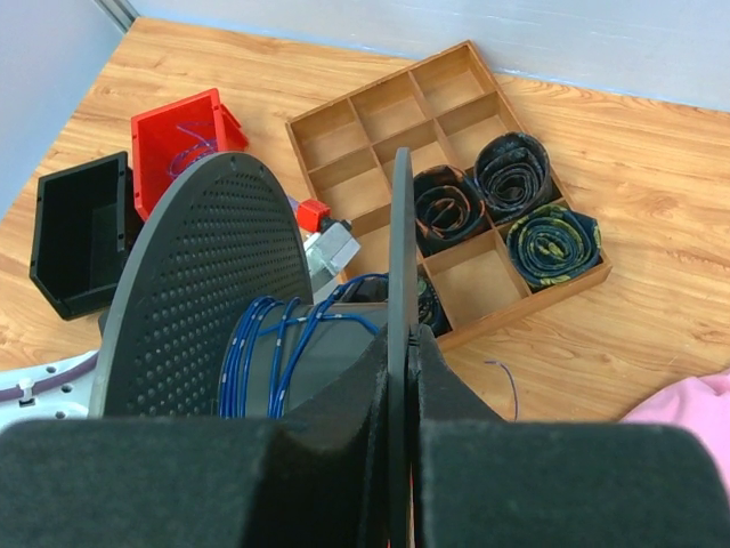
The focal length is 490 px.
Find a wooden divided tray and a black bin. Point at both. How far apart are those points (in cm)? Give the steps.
Wooden divided tray: at (434, 109), depth ≈ 65.0 cm
Black bin: at (88, 219), depth ≈ 67.0 cm
Gap across the image ≈ 49.7 cm
Depth gap = 67.0 - 65.0 = 2.0 cm
Total distance = √(gap across the image² + depth gap²) = √(49.7² + 2.0²) = 49.7 cm
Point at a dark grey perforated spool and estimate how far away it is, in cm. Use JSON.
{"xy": [219, 254], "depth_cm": 15.5}
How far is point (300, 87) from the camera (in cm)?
70.5
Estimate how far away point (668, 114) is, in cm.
59.6
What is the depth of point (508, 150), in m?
0.55
